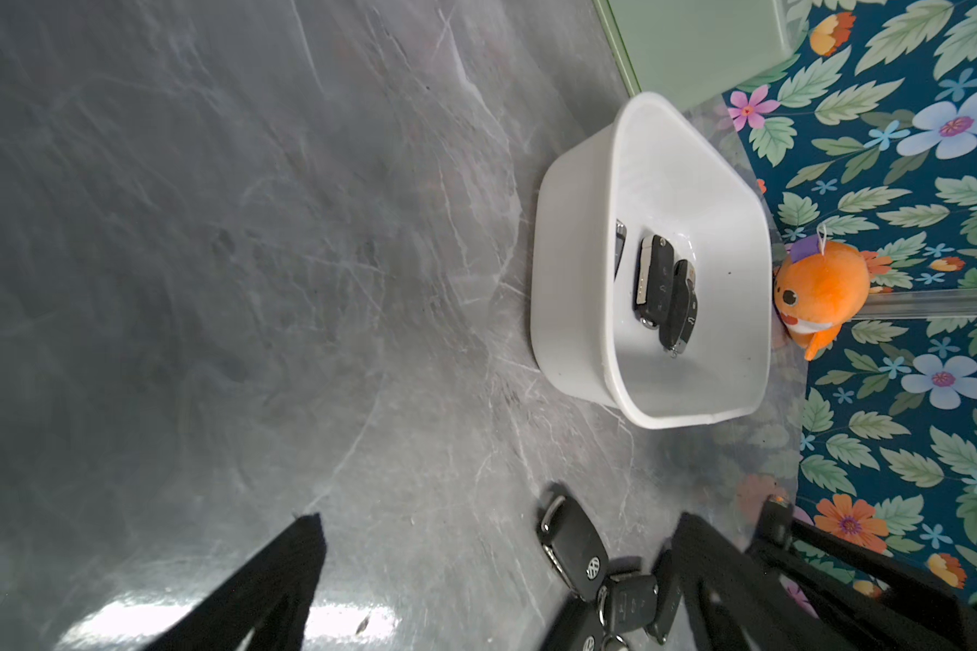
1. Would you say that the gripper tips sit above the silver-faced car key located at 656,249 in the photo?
No
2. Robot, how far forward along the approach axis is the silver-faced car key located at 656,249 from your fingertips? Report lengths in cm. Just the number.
21.4
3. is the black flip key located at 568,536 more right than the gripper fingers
Yes
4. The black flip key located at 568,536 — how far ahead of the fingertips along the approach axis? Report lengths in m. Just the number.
0.079
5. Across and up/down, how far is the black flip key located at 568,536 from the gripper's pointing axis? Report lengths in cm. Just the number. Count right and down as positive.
(3.7, 11.4)
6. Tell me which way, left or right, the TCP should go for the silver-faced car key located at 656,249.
right
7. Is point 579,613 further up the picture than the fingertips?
No
